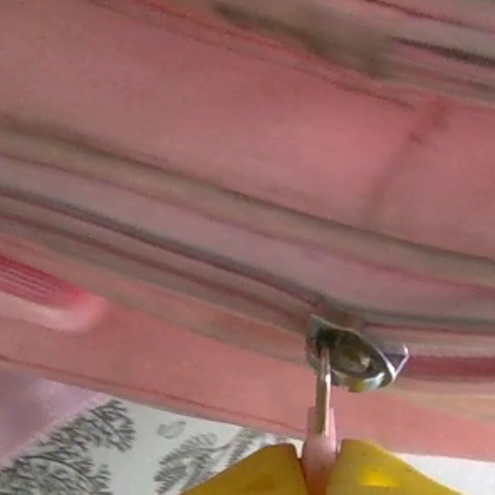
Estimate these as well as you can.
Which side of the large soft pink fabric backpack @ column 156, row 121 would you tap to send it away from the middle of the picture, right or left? right
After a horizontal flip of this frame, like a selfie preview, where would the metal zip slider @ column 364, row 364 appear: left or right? left
